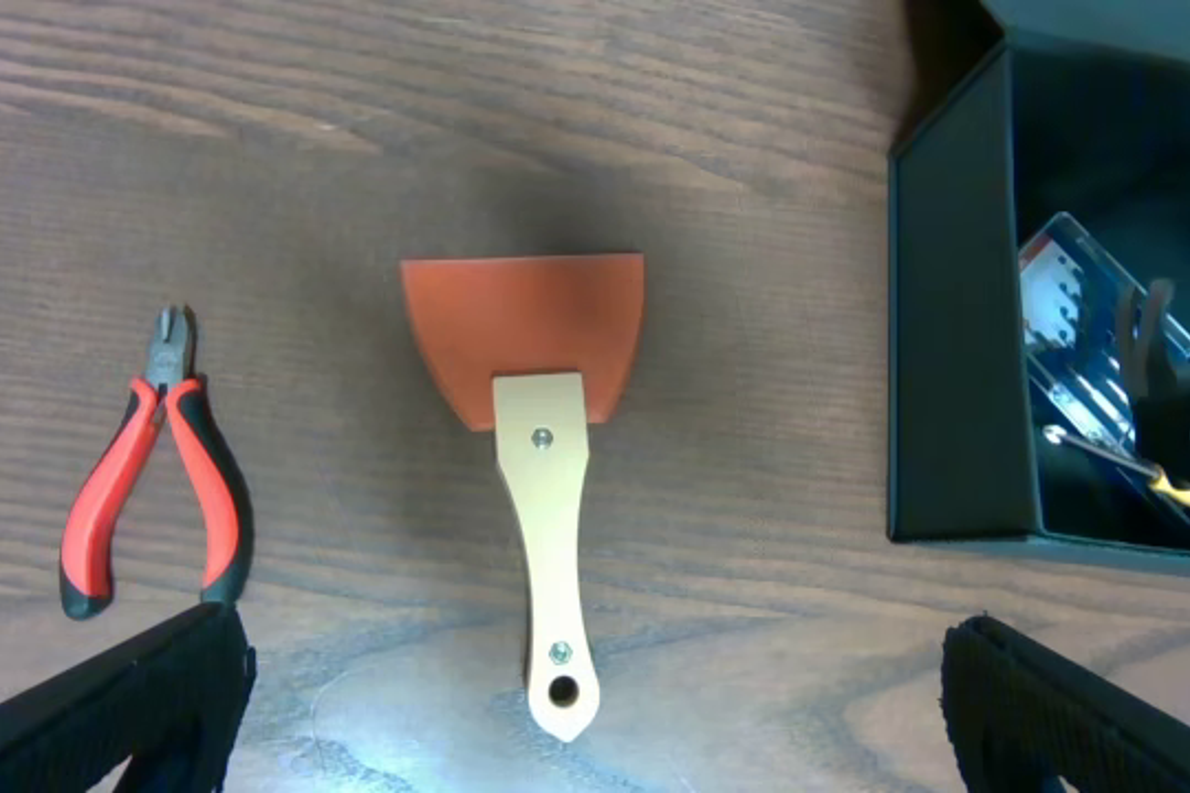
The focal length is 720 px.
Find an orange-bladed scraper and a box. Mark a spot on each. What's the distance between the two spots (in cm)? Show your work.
Orange-bladed scraper: at (523, 322), depth ≈ 27.9 cm
Box: at (1116, 120), depth ≈ 29.0 cm
Gap in the image plane ≈ 25.5 cm
Depth gap = 29.0 - 27.9 = 1.1 cm
Total distance = √(gap in the image plane² + depth gap²) = √(25.5² + 1.1²) = 25.5 cm
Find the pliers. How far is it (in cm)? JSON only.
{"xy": [170, 386], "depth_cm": 25.3}
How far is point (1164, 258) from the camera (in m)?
0.341
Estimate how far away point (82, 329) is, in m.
0.263
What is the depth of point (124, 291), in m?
0.268
